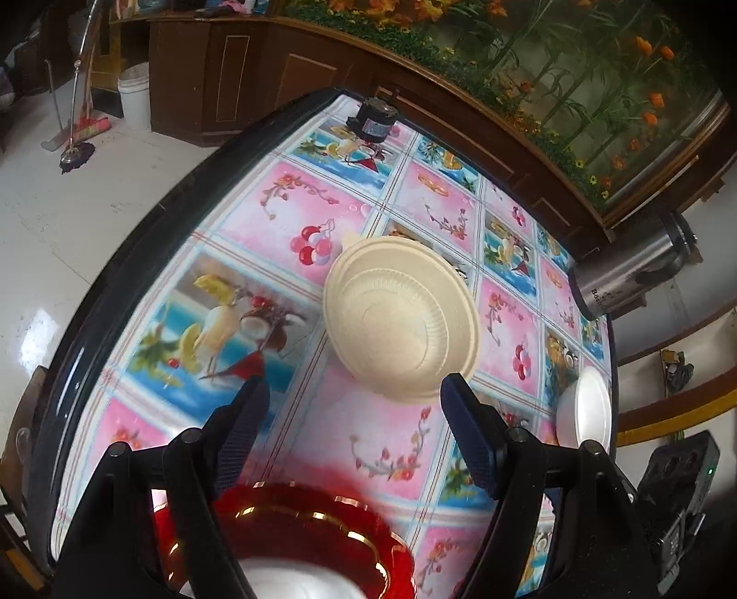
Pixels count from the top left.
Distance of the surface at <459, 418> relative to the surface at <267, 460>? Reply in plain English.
Roughly 15.4cm.

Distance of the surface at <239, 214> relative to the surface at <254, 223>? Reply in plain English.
Roughly 2.0cm.

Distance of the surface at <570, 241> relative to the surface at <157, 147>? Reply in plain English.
Roughly 225.0cm.

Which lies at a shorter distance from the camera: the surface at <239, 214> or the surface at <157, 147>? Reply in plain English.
Should be the surface at <239, 214>.

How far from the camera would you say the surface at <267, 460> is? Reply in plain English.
About 18.1cm.

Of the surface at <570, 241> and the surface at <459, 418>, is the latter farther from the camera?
no

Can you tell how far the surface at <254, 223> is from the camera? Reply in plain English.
25.5cm from the camera.

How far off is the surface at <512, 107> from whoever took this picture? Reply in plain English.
I'd say 81.7cm.

